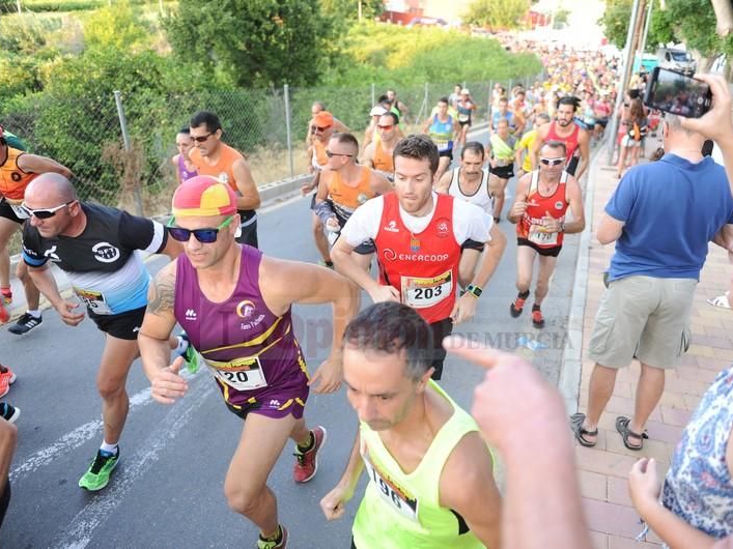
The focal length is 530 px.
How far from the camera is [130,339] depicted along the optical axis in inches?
133

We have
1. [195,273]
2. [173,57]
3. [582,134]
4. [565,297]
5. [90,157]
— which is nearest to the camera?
[195,273]

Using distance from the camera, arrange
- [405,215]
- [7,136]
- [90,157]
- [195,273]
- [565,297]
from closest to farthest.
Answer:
1. [195,273]
2. [405,215]
3. [7,136]
4. [565,297]
5. [90,157]

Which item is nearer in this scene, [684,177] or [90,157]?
[684,177]

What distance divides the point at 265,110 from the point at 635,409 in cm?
1067

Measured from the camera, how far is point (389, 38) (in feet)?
126

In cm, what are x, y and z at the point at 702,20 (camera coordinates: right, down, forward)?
(984, -745, 1511)

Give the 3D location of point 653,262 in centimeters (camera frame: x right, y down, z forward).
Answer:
(171, -7, 308)

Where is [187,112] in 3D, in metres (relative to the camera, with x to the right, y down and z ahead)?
(-3.70, -3.35, 10.95)

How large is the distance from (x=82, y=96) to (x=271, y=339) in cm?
853

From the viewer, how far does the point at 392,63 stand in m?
34.3

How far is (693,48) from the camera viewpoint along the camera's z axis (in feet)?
57.8

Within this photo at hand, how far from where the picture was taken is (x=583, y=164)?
301 inches

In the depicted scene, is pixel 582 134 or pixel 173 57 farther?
pixel 173 57

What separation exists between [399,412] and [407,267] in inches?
66.7

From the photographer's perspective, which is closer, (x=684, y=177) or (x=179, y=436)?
(x=684, y=177)

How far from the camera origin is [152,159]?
1026 centimetres

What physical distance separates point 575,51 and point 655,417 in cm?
6376

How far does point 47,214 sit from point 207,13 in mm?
14486

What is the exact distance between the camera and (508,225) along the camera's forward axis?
8.98 meters

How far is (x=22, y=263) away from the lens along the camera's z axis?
5540mm

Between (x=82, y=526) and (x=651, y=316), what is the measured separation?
143 inches

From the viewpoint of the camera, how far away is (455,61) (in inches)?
1278
